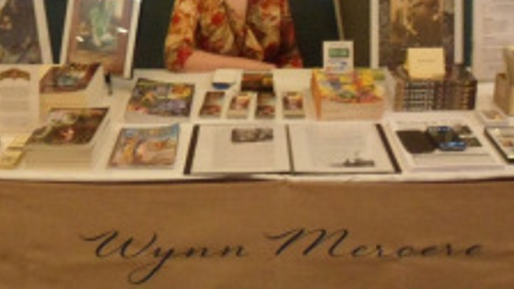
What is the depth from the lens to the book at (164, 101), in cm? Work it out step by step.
Edges: (128, 98), (192, 104)
Physical span across the line of sight ≈ 18.7 cm
Span in pixels = √((192 - 128)² + (104 - 98)²) = 64 px
Focal length ≈ 670 px
Distance from the camera = focal length · physical span / span in pixels = 670 · 18.7 / 64 = 195.8 cm
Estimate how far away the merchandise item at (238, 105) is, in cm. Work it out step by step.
Edges: (227, 108), (253, 108)
Physical span across the line of sight ≈ 7.3 cm
Span in pixels = 253 - 227 = 26 px
Distance from the camera = focal length · physical span / span in pixels = 670 · 7.3 / 26 = 188.1 cm
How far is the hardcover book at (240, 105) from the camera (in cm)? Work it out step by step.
Edges: (227, 108), (253, 108)
Physical span across the line of sight ≈ 7.3 cm
Span in pixels = 253 - 227 = 26 px
Distance from the camera = focal length · physical span / span in pixels = 670 · 7.3 / 26 = 188.1 cm
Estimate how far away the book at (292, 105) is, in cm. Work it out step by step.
Edges: (293, 91), (293, 119)
Physical span across the line of sight ≈ 7.9 cm
Span in pixels = 119 - 91 = 28 px
Distance from the camera = focal length · physical span / span in pixels = 670 · 7.9 / 28 = 189.0 cm
